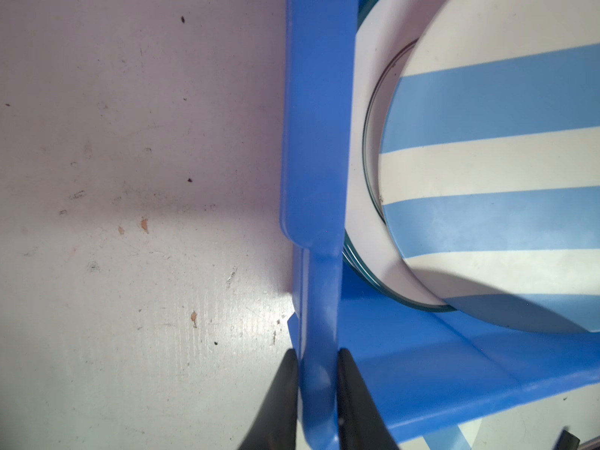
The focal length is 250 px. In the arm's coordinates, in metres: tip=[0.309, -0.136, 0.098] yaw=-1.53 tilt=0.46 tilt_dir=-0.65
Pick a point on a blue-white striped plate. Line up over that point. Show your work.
Blue-white striped plate: pixel (526, 175)
Where the gripper would land: (315, 366)
Error right in the picture ≈ 0.117 m
Error up in the picture ≈ 0.067 m
Picture right, in the arm's axes = (cos(yaw), sin(yaw)) = (cos(-1.53), sin(-1.53)) = (0.041, -0.999)
Picture up, in the arm's axes = (-sin(yaw), cos(yaw)) = (0.999, 0.041)
Move = error right × picture right + error up × picture up = 0.117 × (0.041, -0.999) + 0.067 × (0.999, 0.041) = (0.072, -0.114) m
New position = tip + move = (0.309, -0.136) + (0.072, -0.114) = (0.381, -0.250) m
Length of the move = √(0.072² + (-0.114)²) = 0.135 m
Lined up before the move (within 0.02 m)? 0.135 ≥ 0.02, so no
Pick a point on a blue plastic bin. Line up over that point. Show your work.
Blue plastic bin: pixel (446, 368)
Where the gripper would land: (315, 366)
Error right in the picture ≈ 0.072 m
Error up in the picture ≈ -0.023 m
Picture right, in the arm's axes = (cos(yaw), sin(yaw)) = (cos(-1.53), sin(-1.53)) = (0.041, -0.999)
Picture up, in the arm's axes = (-sin(yaw), cos(yaw)) = (0.999, 0.041)
Move = error right × picture right + error up × picture up = 0.072 × (0.041, -0.999) + (-0.023) × (0.999, 0.041) = (-0.020, -0.073) m
New position = tip + move = (0.309, -0.136) + (-0.020, -0.073) = (0.289, -0.209) m
Length of the move = √((-0.020)² + (-0.073)²) = 0.076 m
Lined up before the move (within 0.02 m)? 0.076 ≥ 0.02, so no
